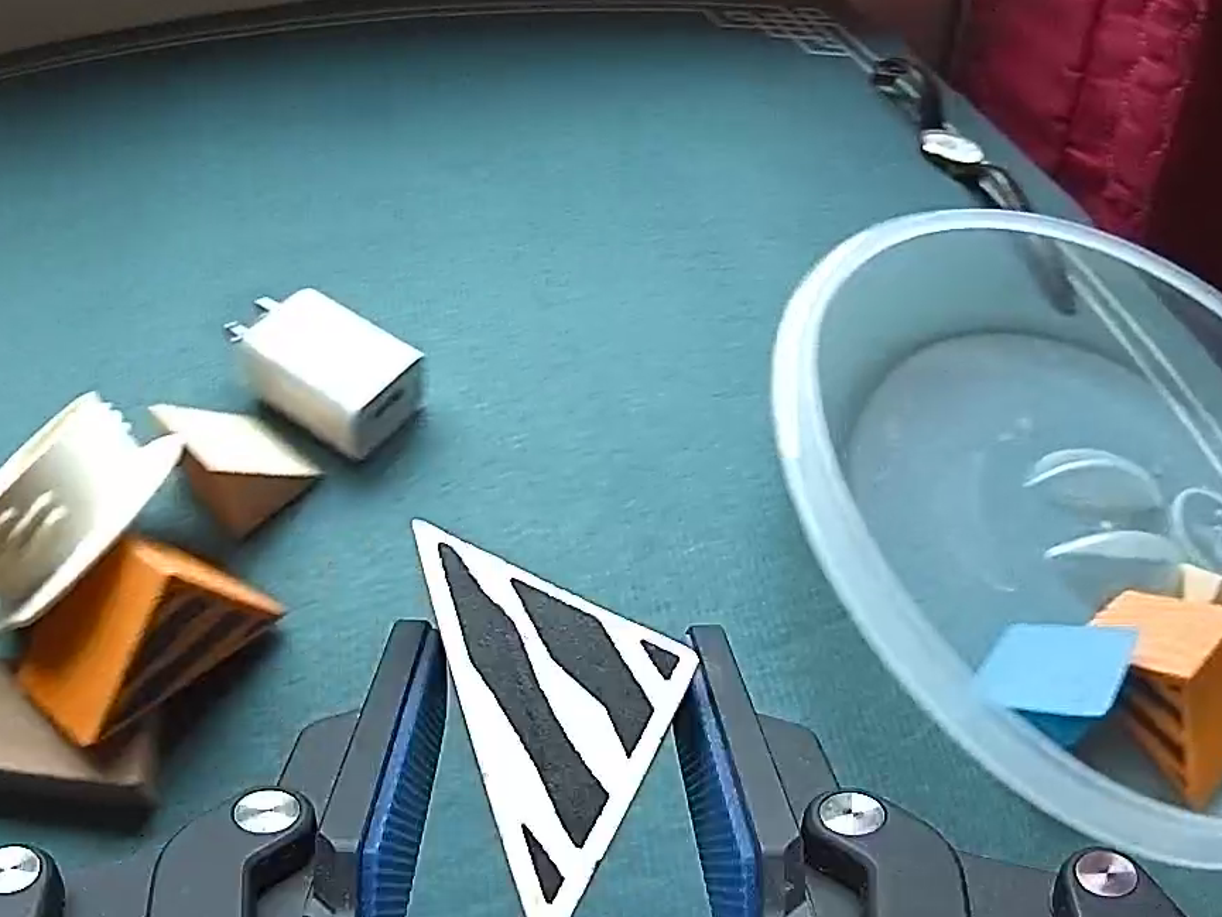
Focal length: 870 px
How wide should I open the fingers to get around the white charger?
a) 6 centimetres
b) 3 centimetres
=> b
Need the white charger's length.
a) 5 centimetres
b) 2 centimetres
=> a
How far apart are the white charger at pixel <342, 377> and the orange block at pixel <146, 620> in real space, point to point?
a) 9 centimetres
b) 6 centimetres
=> a
